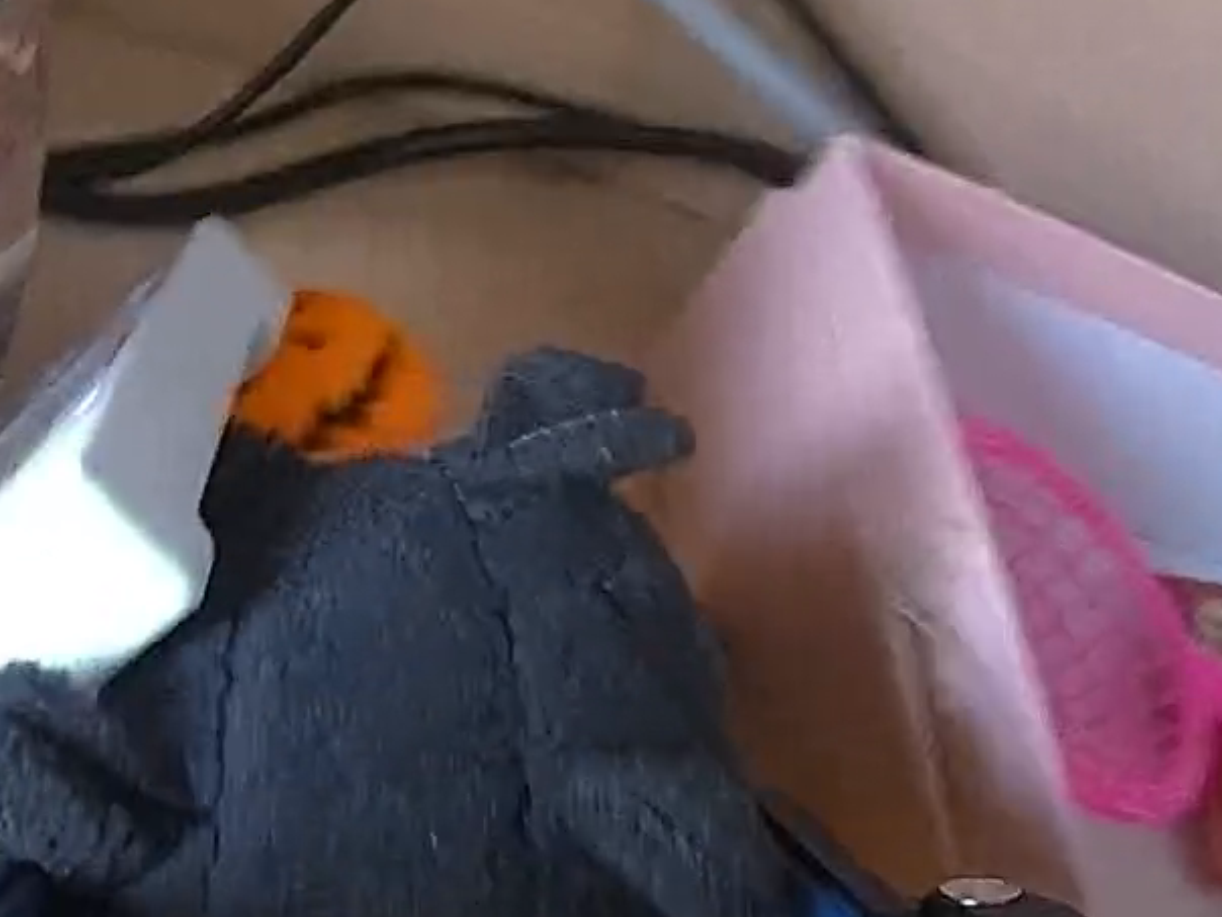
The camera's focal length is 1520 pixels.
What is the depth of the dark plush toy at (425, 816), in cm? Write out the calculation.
Real size ≈ 5.6 cm
Edges: (70, 898), (727, 748)
Size in the image = √((727 - 70)² + (898 - 748)²) = 674 px
Distance = focal length · real size / size in the image = 1520 · 5.6 / 674 = 12.6 cm
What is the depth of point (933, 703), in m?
0.18
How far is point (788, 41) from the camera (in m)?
0.30
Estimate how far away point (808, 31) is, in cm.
29.9
